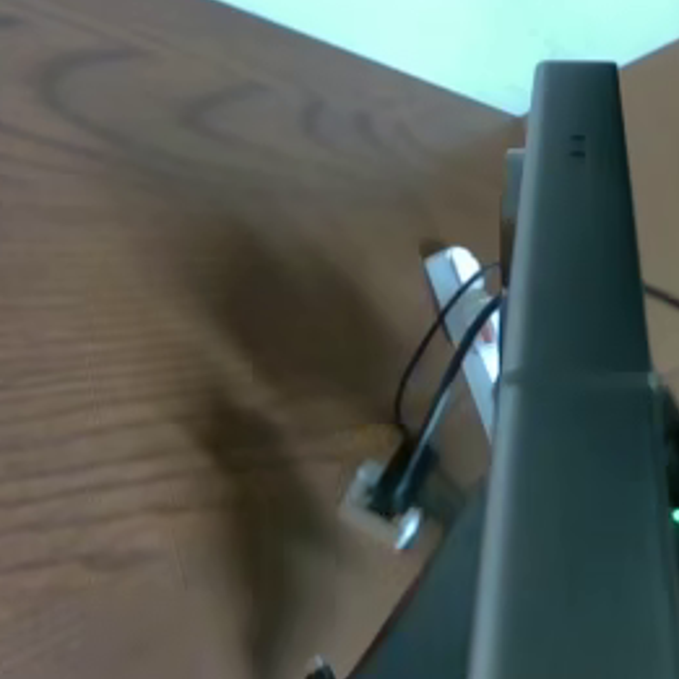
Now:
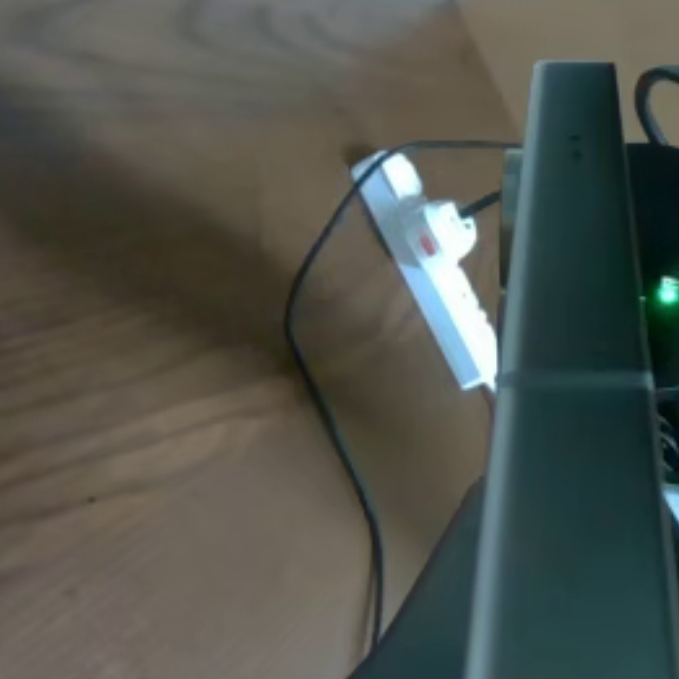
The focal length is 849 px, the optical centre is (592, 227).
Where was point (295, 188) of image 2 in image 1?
[379, 270]
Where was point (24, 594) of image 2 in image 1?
[148, 575]
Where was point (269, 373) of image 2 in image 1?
[345, 426]
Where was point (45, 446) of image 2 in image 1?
[174, 455]
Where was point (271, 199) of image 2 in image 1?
[360, 276]
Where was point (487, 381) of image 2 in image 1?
hidden
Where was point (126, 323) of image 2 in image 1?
[241, 364]
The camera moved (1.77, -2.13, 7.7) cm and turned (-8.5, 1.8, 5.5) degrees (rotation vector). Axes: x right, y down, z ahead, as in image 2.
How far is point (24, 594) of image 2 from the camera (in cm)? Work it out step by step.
Same point in image 1: (148, 575)
Lens distortion: too large to triangulate
Depth by eye ≈ 32.9 cm
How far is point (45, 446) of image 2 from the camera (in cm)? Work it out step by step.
Same point in image 1: (174, 455)
Lens distortion: too large to triangulate
Depth by eye ≈ 36.2 cm
